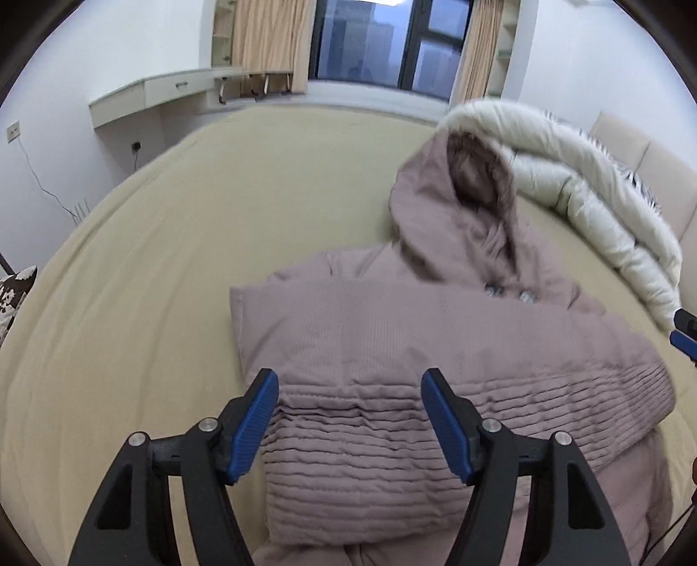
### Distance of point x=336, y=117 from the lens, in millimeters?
Roughly 903 millimeters.

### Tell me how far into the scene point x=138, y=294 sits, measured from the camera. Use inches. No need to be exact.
Roughly 8 inches.

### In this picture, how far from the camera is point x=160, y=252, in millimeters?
Roughly 263 millimeters.

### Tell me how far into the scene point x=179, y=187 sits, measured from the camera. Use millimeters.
Roughly 382 millimeters.

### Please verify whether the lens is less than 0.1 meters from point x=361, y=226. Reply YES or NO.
NO.

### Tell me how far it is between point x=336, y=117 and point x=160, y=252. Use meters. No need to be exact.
Roughly 0.96 meters.

